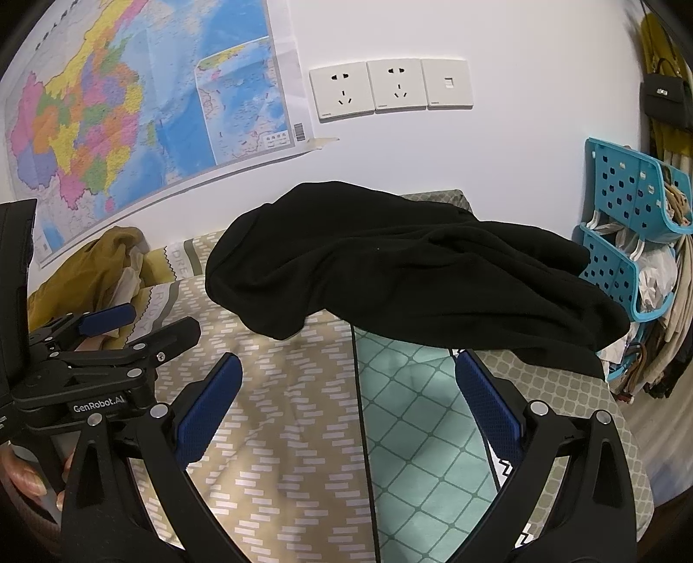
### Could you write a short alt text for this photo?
A robotic gripper faces a table with a patterned cover and a crumpled black cloth on it.

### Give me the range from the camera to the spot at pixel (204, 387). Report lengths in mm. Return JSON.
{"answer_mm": 80}

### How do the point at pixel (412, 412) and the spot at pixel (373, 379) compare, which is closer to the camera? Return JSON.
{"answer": "point at pixel (412, 412)"}

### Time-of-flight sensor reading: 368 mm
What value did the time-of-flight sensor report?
368 mm

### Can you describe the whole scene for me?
A black gripper with blue pads reaches toward a surface covered in a patterned cloth, where a black piece of fabric lies crumpled. A colourful map and a row of wall sockets are on the white wall behind it. Blue plastic baskets and some hanging items are on the right, and a mustard-coloured cloth lies on the left.

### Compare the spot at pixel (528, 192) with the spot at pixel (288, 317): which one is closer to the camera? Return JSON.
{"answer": "spot at pixel (288, 317)"}

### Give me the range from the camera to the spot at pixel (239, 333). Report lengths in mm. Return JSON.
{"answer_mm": 269}

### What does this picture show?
It shows black gripper parts in front of a crumpled black cloth on a patterned surface, with a map and sockets on the wall behind.

